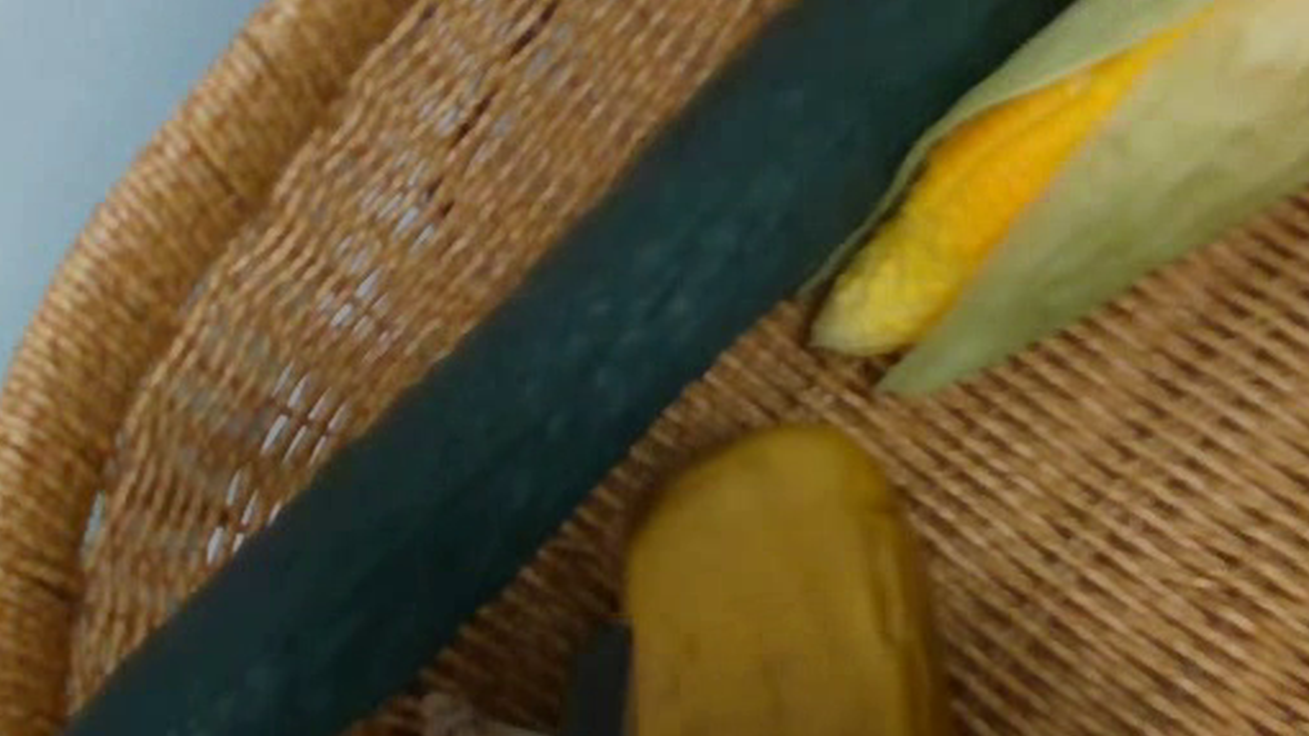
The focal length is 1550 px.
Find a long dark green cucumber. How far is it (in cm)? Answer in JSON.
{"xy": [432, 509], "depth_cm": 25.2}
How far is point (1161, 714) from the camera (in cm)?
28.2
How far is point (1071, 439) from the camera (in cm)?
30.0
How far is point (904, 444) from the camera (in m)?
0.305
